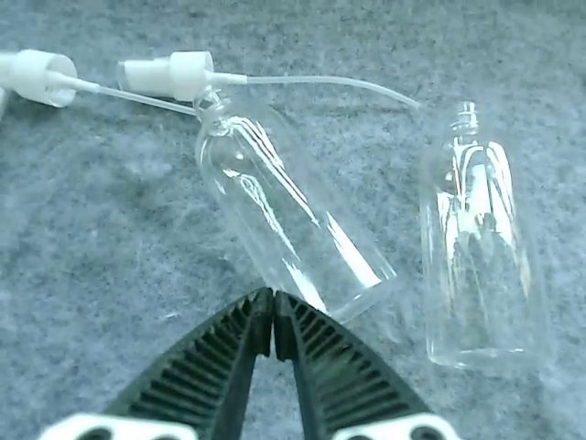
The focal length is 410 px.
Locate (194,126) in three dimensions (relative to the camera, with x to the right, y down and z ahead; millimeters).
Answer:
(-52, -45, 197)

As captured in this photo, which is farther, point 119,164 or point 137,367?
point 119,164

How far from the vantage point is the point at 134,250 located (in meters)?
0.17

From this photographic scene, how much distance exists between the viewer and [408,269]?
6.99 inches

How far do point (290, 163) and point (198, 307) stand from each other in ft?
0.25

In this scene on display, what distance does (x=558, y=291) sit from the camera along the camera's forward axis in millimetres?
180

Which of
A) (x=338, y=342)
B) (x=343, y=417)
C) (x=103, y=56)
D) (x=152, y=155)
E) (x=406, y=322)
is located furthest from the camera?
(x=103, y=56)

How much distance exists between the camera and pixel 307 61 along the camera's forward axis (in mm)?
221

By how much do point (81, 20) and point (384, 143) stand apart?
17.1cm

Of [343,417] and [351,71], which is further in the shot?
[351,71]

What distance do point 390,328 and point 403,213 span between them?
53 mm

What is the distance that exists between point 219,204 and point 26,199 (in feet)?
0.26

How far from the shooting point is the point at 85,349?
5.98 inches

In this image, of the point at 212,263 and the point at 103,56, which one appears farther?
the point at 103,56

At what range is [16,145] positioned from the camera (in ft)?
0.60

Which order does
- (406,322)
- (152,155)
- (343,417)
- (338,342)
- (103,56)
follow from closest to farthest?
(343,417)
(338,342)
(406,322)
(152,155)
(103,56)

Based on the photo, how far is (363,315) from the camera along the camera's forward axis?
0.548 feet

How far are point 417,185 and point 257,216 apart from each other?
0.08 m

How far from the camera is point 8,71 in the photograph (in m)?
0.18

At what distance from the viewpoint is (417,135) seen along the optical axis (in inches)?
8.21

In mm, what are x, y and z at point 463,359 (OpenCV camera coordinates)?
(63, 55, 164)

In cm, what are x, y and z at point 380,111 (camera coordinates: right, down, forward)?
(4.0, -5.6, 21.3)

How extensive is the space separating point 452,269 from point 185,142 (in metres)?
0.13
